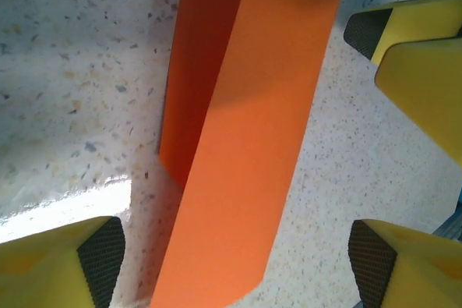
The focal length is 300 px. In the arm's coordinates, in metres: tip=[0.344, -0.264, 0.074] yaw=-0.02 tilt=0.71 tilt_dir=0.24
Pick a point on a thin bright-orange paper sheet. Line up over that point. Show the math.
Thin bright-orange paper sheet: pixel (255, 21)
Where the gripper would land: (150, 163)
Offset right in the picture ≈ 0.036 m
Offset up in the picture ≈ 0.062 m
Picture right, in the arm's axes = (cos(yaw), sin(yaw)) = (cos(-0.02), sin(-0.02)) = (1.000, -0.020)
Picture up, in the arm's axes = (-sin(yaw), cos(yaw)) = (0.020, 1.000)
Move = offset right · picture right + offset up · picture up = 0.036 · (1.000, -0.020) + 0.062 · (0.020, 1.000) = (0.037, 0.061) m
New position = tip + move = (0.344, -0.264) + (0.037, 0.061) = (0.381, -0.203) m
Length of the move = √(0.037² + 0.061²) = 0.071 m
Lined up to begin with (within 0.02 m)? 0.071 ≥ 0.02, so no
